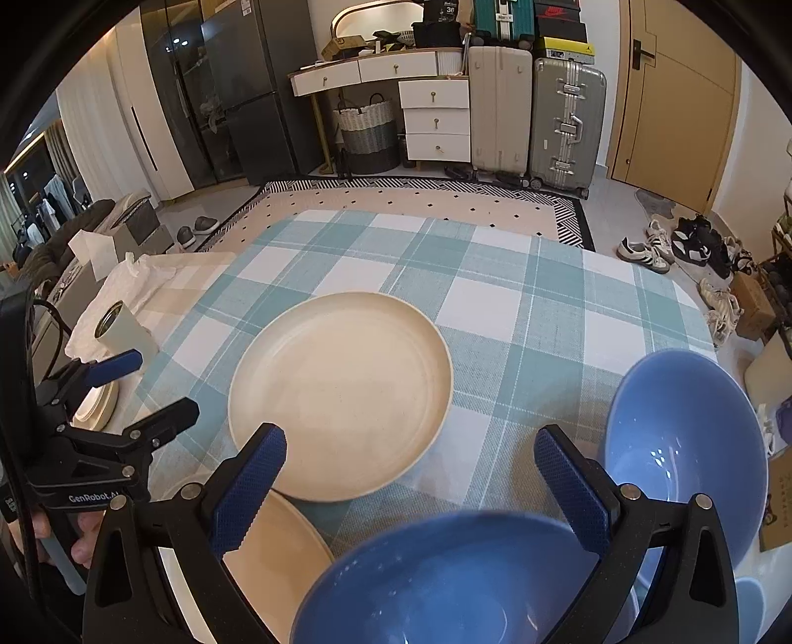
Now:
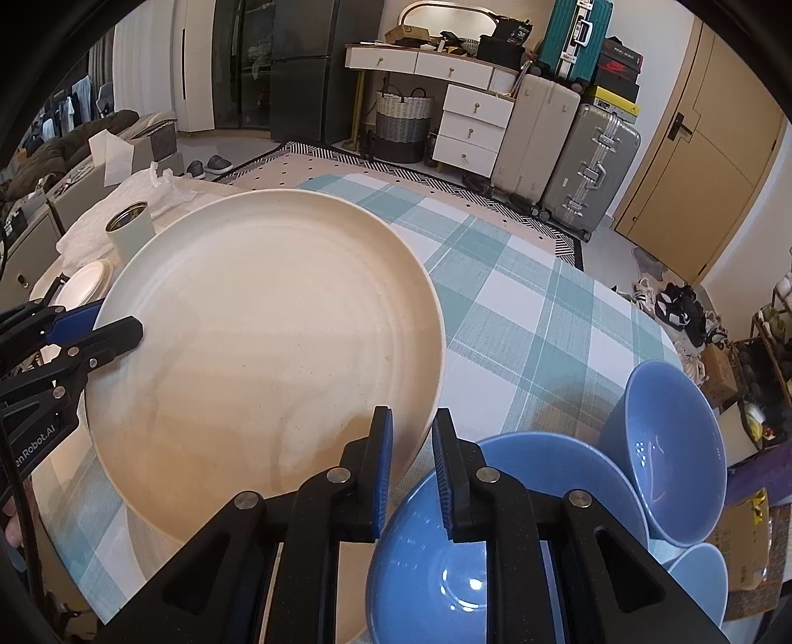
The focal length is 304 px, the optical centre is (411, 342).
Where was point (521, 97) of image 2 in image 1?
[473, 72]
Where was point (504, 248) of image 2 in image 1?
[468, 246]
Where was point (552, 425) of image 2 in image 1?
hidden
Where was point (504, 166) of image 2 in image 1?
[480, 146]
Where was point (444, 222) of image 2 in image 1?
[398, 237]
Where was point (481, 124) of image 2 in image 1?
[444, 111]
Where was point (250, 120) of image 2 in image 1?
[224, 172]
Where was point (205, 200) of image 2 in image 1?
[184, 274]
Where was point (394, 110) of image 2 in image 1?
[356, 123]
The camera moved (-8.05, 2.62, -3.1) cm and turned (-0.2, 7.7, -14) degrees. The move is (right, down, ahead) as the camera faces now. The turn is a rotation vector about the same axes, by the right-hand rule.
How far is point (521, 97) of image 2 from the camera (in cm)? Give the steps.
In image 1: (473, 72)
Lens distortion: too large to triangulate
Estimated depth ~ 100.9 cm
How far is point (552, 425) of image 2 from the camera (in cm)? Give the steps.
In image 1: hidden, so can't triangulate
Estimated depth ~ 24.5 cm
